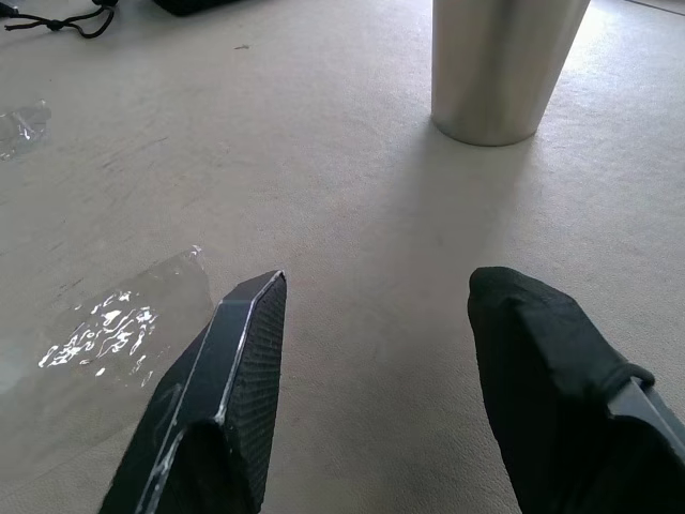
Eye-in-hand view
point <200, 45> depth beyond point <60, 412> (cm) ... 16.1
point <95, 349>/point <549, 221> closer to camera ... point <95, 349>
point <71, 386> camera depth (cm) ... 12.2
